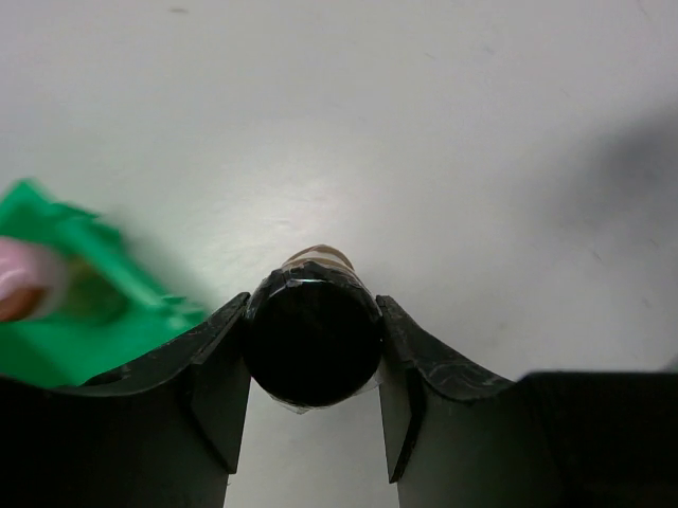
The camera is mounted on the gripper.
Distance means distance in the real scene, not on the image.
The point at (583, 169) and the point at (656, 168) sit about 6 centimeters from each other.
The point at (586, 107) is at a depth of 35 centimeters.
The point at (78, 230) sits 26 centimeters from the camera.
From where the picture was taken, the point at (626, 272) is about 34 centimeters away.
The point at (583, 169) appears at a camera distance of 34 centimeters.
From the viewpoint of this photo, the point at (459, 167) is 34 centimeters away.
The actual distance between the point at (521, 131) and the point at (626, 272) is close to 14 centimeters.
